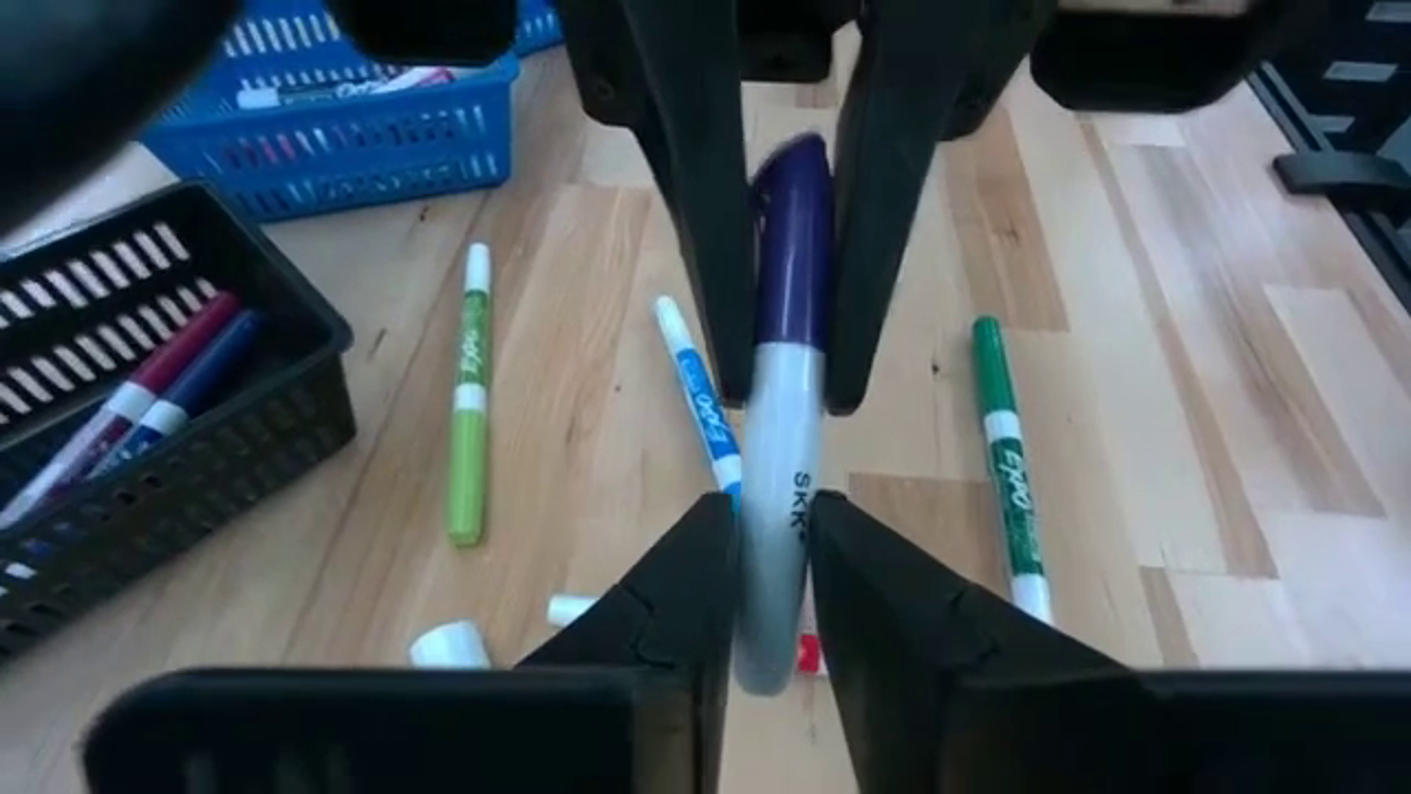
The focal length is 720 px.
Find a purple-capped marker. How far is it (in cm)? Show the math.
Position in the image: (774, 417)
Opposite edges: (770, 694), (797, 137)
Apparent size = √((797 − 770)² + (694 − 137)²) = 558 px
True size ≈ 8.7 cm
Depth = focal length × true size ÷ apparent size = 720 × 8.7 ÷ 558 = 11.2 cm
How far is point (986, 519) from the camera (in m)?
0.23
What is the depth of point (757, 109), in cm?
37.8
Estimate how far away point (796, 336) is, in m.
0.11
